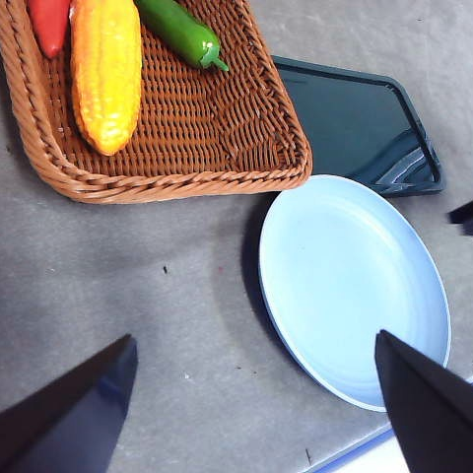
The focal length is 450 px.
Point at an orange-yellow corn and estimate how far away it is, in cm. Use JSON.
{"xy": [104, 25], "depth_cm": 29.7}
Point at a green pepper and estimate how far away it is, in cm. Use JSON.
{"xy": [192, 39], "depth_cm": 36.1}
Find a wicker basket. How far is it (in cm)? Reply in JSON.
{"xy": [216, 132], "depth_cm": 37.8}
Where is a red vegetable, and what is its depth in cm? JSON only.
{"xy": [54, 19], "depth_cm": 30.8}
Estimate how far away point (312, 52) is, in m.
0.525
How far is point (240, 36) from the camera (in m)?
0.379
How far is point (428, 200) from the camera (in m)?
0.522
